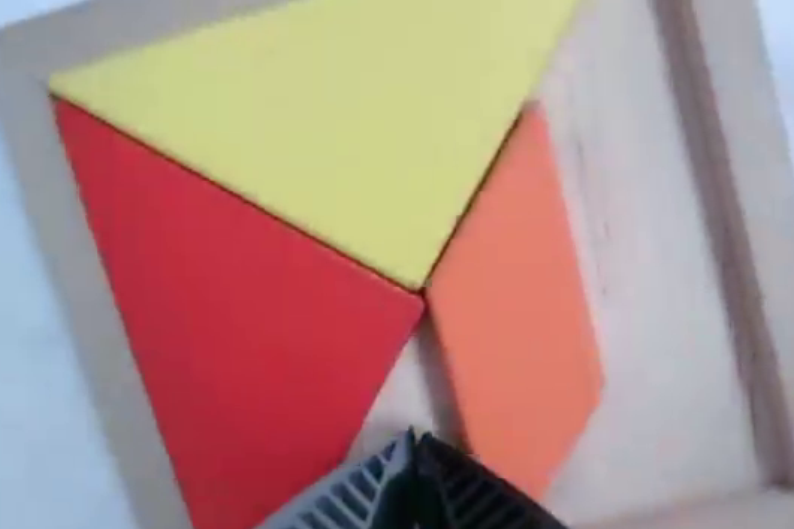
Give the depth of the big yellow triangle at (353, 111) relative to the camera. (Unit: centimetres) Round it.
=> approx. 11cm
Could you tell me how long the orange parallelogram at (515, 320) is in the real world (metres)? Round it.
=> approx. 0.05m
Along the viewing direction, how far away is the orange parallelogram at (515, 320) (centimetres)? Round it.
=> approx. 11cm
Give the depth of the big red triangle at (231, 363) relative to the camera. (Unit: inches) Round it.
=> approx. 5in
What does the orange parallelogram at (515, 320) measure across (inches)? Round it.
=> approx. 1in
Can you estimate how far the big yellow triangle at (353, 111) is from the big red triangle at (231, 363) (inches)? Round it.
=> approx. 2in
